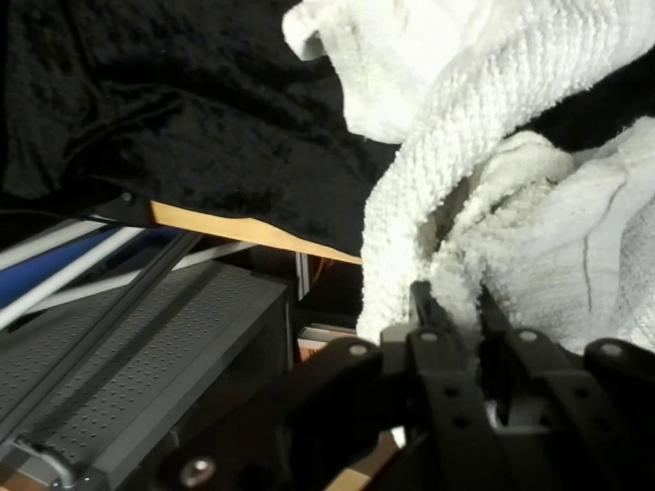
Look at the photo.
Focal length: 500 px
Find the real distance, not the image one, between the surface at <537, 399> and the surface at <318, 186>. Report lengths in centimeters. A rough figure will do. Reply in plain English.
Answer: I'd say 35 centimeters.
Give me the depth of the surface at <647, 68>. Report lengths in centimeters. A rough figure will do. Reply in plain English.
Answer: Depth: 29 centimeters.
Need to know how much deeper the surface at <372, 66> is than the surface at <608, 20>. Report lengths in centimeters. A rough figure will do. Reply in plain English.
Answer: About 19 centimeters further away.
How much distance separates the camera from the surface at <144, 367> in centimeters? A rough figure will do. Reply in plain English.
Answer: That's 127 centimeters.
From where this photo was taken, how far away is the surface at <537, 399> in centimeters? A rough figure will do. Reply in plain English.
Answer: Around 10 centimeters.
